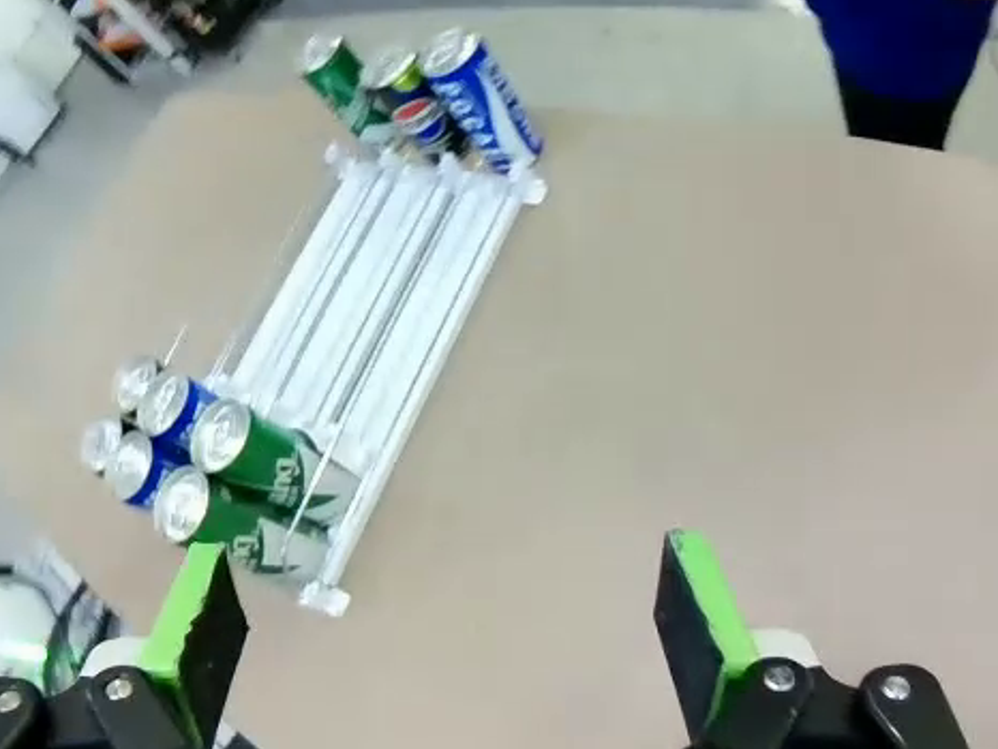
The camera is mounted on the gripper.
To get the green can near (330, 67) more centred, should the arm rotate the camera a bit right?
No.

Which side edge of the image, left or right, would the rack near (341, 360) reach if pushed sideways along the longest route out?
Right.

